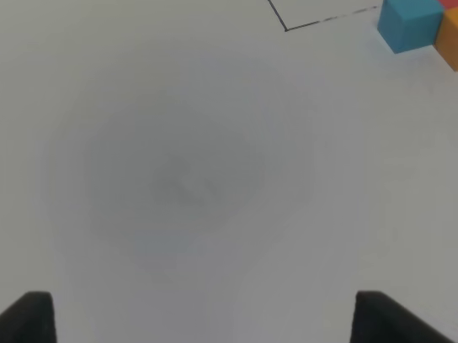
Which way and how far, horizontally and vertically, to line the fingers up with the teal-blue cube at (409, 20)?
Aiming the tool tip at the teal-blue cube at (409, 20) without moving forward requires 17.5cm right and 3.4cm up.
How far past the fingertips, in the pointing direction, is the teal-blue cube at (409, 20)?
Along where the gripper points, the separation between its tips and the teal-blue cube at (409, 20) is 33.7cm.
